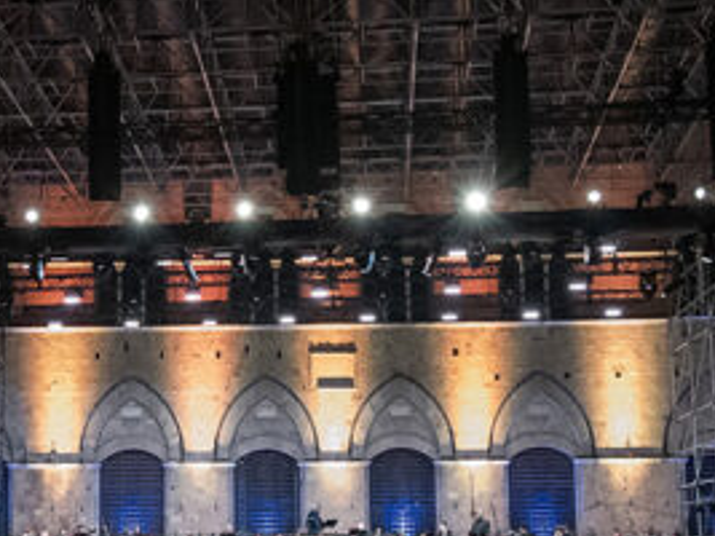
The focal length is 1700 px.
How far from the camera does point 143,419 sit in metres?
30.9

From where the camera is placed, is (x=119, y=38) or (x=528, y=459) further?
(x=528, y=459)

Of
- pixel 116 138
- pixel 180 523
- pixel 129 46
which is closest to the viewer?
pixel 116 138

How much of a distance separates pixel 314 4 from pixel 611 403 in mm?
10694

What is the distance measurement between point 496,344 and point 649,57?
21.6ft

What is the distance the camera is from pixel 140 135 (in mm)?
26728

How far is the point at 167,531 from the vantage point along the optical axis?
30.7 meters

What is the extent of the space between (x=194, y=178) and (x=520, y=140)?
1129cm

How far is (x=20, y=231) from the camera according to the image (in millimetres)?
24766

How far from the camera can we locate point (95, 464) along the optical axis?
30.6 metres

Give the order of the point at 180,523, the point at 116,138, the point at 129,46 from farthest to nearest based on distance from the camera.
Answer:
1. the point at 180,523
2. the point at 129,46
3. the point at 116,138

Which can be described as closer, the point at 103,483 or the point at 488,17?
the point at 488,17

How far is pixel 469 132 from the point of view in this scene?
2874 cm

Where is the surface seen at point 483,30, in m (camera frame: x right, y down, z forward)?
(1.92, -3.63, 26.00)

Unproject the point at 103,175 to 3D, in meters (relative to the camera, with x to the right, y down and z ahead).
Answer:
(-3.22, -1.17, 21.32)

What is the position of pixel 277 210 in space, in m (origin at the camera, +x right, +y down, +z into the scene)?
(-1.51, -1.08, 31.63)

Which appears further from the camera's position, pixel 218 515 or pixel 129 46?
pixel 218 515

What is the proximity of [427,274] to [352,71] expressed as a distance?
149 inches

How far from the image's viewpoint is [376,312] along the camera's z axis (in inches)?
1209

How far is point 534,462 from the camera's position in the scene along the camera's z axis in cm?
3119

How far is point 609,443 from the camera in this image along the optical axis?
30.6m

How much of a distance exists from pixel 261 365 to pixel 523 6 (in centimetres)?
1039

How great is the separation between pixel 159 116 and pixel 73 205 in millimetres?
3803
